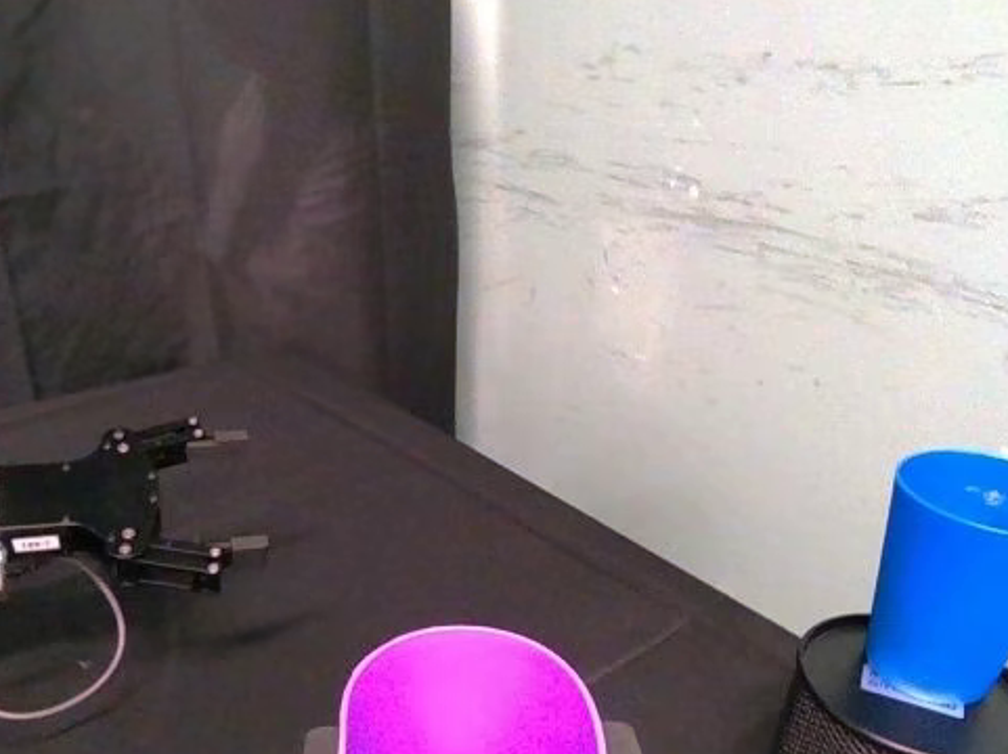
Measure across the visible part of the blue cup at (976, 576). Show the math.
Actual span ~ 9.3 cm
Endpoints: (955, 701), (997, 458)
Span in pixels = sqrt((997 - 955)**2 + (701 - 458)**2) = 247 px
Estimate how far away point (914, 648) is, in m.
0.302
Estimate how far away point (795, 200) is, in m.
0.687
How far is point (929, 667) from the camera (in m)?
0.302
